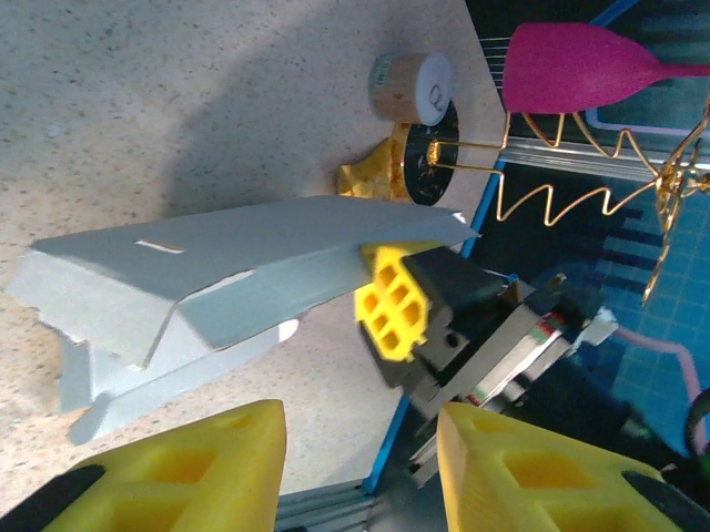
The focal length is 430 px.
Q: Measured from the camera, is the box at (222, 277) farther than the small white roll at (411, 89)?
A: no
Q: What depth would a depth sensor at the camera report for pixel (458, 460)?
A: around 75 mm
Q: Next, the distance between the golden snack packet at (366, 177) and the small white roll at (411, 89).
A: around 101 mm
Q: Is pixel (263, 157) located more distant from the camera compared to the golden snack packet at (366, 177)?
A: no
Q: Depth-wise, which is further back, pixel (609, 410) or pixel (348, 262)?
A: pixel (348, 262)
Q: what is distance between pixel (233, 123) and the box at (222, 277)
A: around 237 mm
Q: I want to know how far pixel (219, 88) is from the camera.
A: around 338 mm
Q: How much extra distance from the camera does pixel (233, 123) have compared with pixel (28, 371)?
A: around 71 mm
